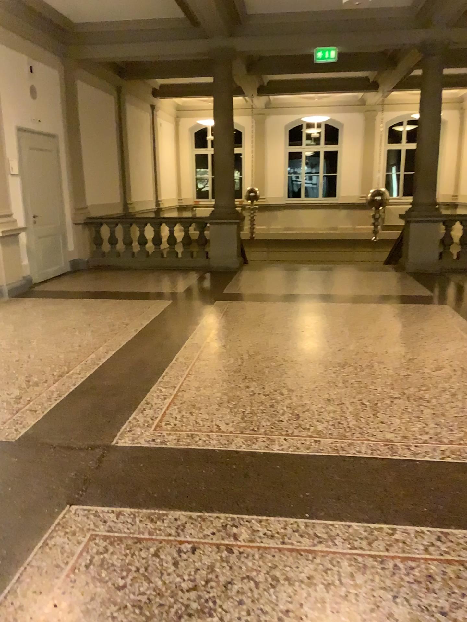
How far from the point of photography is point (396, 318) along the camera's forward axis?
4992mm

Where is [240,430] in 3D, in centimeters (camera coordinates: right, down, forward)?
(5, 73, 299)

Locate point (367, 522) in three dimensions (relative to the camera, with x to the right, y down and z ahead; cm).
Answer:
(56, 90, 214)

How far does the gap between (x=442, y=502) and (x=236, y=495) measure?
0.90 m

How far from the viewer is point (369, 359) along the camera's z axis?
4.08 meters

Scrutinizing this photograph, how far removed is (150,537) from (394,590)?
932 mm

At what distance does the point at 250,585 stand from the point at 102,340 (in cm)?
314

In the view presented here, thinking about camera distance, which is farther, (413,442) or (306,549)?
(413,442)

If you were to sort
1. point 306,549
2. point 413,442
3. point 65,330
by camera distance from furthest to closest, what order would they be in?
1. point 65,330
2. point 413,442
3. point 306,549

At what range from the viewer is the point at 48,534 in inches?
82.5

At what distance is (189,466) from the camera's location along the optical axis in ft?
8.45

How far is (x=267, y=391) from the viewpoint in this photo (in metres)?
3.55

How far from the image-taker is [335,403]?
3.33 meters

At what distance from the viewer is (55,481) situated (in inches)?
97.5

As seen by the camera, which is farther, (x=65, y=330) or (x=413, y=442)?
(x=65, y=330)

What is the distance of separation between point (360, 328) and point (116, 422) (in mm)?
2547

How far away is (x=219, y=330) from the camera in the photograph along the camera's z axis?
481cm

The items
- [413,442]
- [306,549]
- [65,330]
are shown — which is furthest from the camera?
[65,330]

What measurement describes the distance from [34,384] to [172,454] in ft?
4.99

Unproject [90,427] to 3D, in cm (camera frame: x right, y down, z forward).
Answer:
(-83, 72, 304)

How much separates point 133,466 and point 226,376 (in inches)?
52.3

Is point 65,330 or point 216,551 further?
point 65,330

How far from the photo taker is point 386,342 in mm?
4414
